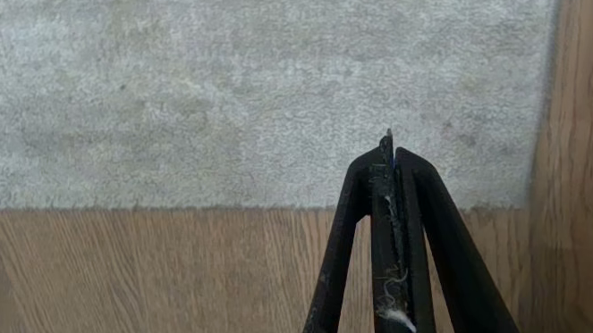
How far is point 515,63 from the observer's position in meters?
0.45

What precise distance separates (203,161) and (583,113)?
0.32 m

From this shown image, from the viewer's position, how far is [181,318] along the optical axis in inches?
22.84

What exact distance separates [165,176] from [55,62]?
4.93 inches

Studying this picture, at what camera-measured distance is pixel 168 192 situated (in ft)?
1.70

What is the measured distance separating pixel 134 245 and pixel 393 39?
0.993ft

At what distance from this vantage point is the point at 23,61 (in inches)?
19.27

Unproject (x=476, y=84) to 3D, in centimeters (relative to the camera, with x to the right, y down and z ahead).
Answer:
(14.3, -6.5, 45.6)

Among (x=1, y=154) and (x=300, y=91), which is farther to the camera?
(x=1, y=154)

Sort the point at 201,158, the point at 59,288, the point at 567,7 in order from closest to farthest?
the point at 567,7 → the point at 201,158 → the point at 59,288

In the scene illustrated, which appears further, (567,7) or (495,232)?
(495,232)

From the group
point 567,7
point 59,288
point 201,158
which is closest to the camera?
point 567,7

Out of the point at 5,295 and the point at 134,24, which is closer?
the point at 134,24

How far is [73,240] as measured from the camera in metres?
0.56

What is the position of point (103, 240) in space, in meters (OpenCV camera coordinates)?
(-0.179, 0.071, 0.554)

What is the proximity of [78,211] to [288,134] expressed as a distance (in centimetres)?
21.1

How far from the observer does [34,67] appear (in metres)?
0.49

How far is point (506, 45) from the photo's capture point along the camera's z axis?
443 mm

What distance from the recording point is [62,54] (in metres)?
0.48

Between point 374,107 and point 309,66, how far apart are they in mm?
62

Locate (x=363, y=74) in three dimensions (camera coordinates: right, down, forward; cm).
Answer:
(5.4, -7.2, 46.3)

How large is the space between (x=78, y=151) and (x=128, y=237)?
0.09 meters

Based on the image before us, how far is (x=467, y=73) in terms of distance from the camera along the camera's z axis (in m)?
0.45
